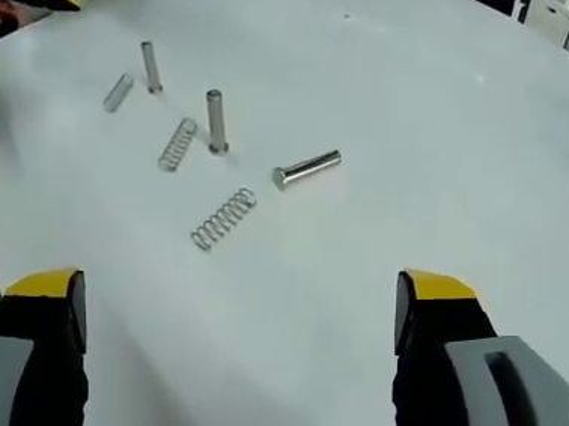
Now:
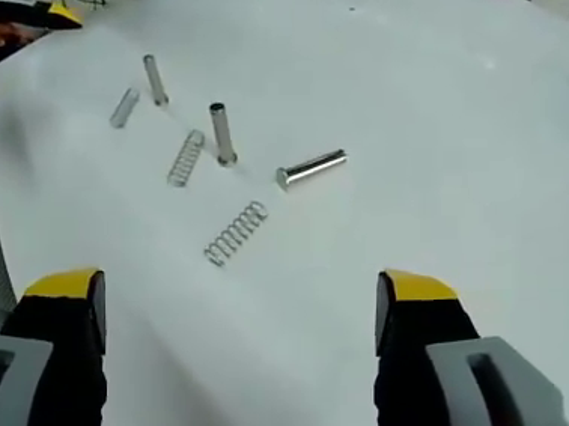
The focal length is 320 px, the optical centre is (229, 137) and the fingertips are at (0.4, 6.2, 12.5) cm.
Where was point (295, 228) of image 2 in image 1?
[288, 224]
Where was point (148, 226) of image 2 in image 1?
[135, 209]
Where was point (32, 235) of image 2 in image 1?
[16, 215]
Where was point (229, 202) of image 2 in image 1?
[218, 188]
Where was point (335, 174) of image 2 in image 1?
[330, 175]
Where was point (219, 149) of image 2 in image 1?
[211, 138]
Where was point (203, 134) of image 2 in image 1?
[196, 122]
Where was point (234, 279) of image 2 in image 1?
[220, 265]
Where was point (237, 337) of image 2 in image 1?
[222, 324]
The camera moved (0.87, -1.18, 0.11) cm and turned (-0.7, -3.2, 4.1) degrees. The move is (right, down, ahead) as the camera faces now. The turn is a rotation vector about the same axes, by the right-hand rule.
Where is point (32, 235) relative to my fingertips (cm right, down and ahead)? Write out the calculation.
Same point in image 1: (16, 215)
Lens distortion: too large to triangulate
Estimated depth ≈ 22.9 cm
Right of the camera ≈ -17.1 cm
Down from the camera ≈ 8.5 cm
From the fingertips = (right, down, depth) − fingertips = (-17.1, 8.5, 22.9) − (0.4, 6.2, 12.5) = (-17.5, 2.3, 10.4) cm
If I closed now, would that point be between the fingertips? no
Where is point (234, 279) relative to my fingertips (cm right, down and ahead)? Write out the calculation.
Same point in image 1: (220, 265)
Lens distortion: too large to triangulate
Estimated depth ≈ 19.1 cm
Right of the camera ≈ 0.3 cm
Down from the camera ≈ 9.1 cm
From the fingertips = (right, down, depth) − fingertips = (0.3, 9.1, 19.1) − (0.4, 6.2, 12.5) = (-0.1, 2.9, 6.6) cm
If I closed now, would that point be between the fingertips? no
